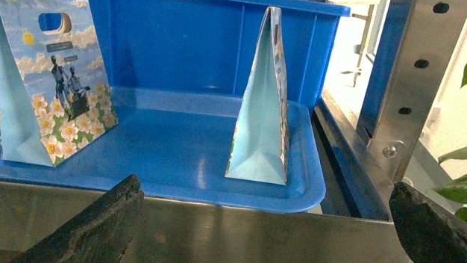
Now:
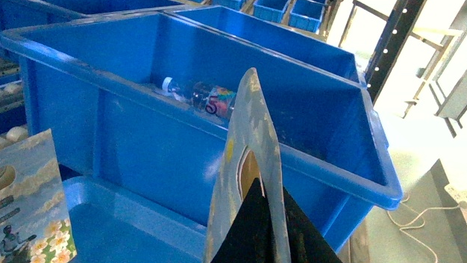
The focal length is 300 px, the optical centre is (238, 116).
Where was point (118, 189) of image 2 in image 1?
[136, 87]
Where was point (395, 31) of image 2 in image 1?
out of view
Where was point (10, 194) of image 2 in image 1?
[70, 40]
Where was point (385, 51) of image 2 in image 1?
out of view
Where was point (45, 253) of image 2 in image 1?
[97, 108]
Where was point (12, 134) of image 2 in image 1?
hidden
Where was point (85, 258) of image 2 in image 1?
[127, 124]
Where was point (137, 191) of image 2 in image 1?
[153, 84]
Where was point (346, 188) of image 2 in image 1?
[312, 9]
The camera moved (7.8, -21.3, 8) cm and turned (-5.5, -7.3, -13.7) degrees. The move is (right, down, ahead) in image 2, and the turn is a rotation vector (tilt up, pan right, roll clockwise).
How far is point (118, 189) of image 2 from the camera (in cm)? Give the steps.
Same point in image 1: (136, 87)
Lens distortion: small
With the camera's turn undone = (136, 87) rotated by (5.5, 7.3, 13.7) degrees = (188, 41)
Disparity in y = 41 − 189 = -148 px
Pixels from centre = 41 − 116 = -75 px
Depth = (focal length × move down − pixels from centre × move ahead) ÷ disparity = (300 × (-21.3) − (-75) × 8) ÷ (-148) = (-6390 − (-600)) ÷ (-148) = -5790 ÷ (-148) = 39.1 cm
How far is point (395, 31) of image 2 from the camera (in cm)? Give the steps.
Same point in image 1: out of view, so can't triangulate
Estimated depth ≈ 68.8 cm
